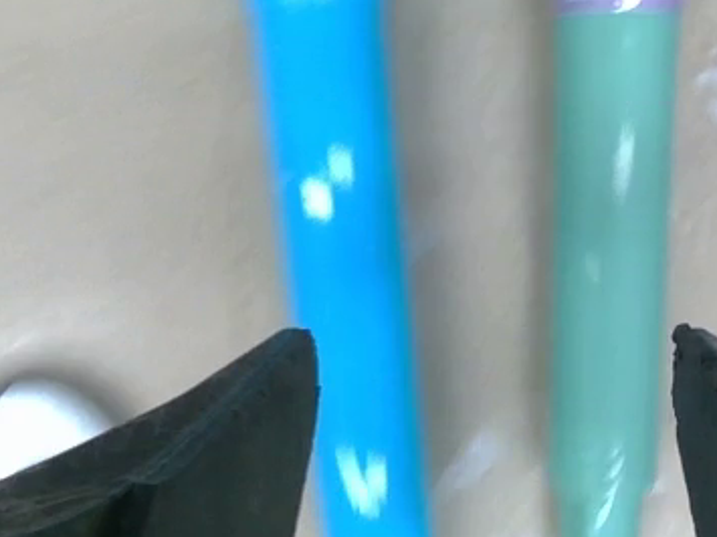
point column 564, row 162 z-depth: 233 millimetres
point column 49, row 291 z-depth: 266 millimetres
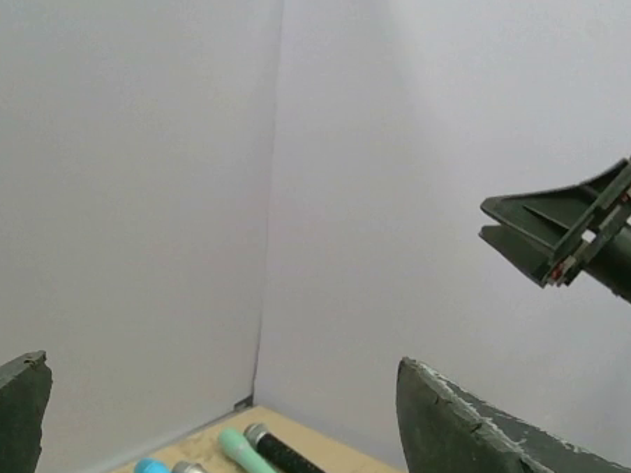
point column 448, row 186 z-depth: 1013 millimetres
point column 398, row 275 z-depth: 1075 millimetres
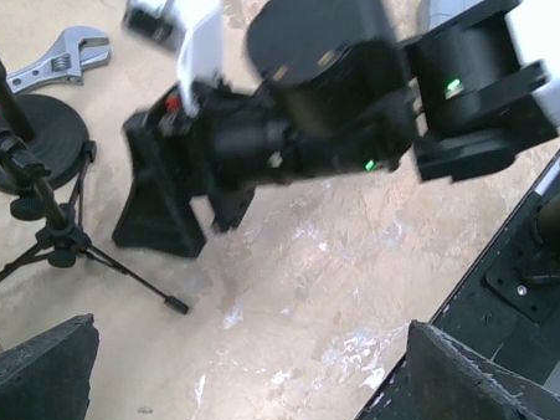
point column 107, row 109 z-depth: 562 millimetres
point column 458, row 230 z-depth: 547 millimetres
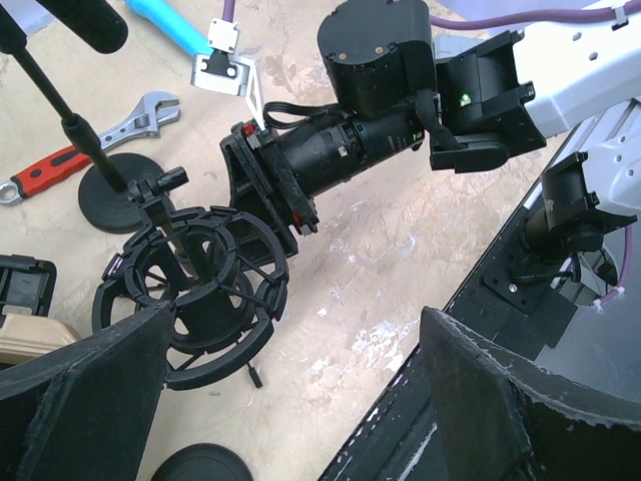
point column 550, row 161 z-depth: 605 millimetres
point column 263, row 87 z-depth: 621 millimetres
